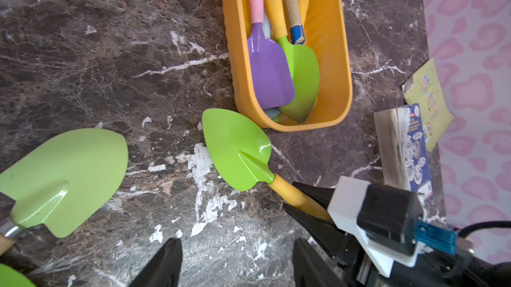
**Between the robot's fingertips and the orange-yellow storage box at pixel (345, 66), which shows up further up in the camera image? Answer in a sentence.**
The orange-yellow storage box at pixel (345, 66) is further up in the camera image.

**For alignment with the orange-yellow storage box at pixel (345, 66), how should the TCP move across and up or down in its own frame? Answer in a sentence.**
Go 14.9 cm to the right and 5.3 cm up.

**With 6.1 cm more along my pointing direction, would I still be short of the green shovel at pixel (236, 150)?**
Yes.

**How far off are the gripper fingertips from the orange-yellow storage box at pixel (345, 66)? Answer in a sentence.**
That's about 26.8 cm.

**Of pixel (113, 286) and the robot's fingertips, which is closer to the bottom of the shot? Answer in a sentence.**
Pixel (113, 286) is closer to the bottom edge than the robot's fingertips.

